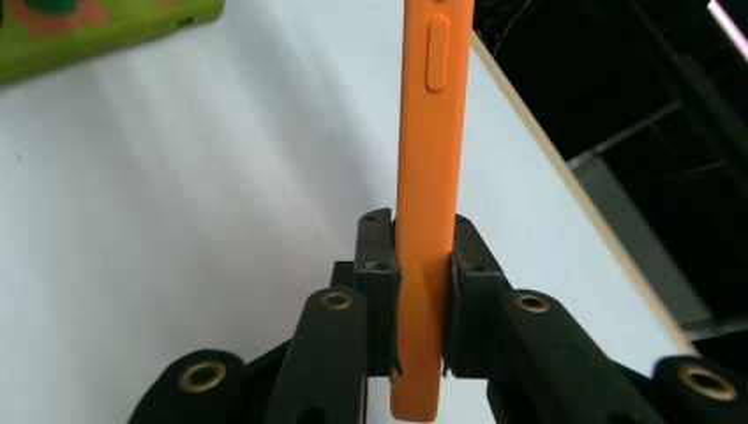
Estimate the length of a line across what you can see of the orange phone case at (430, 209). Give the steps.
Physical size ≈ 1.2 cm
Edge pixels: (398, 207), (454, 211)
Apparent size = sqrt((454 - 398)^2 + (211 - 207)^2) = 56 px
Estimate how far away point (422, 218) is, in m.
0.080
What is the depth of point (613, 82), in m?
1.238
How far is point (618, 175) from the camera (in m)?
1.330
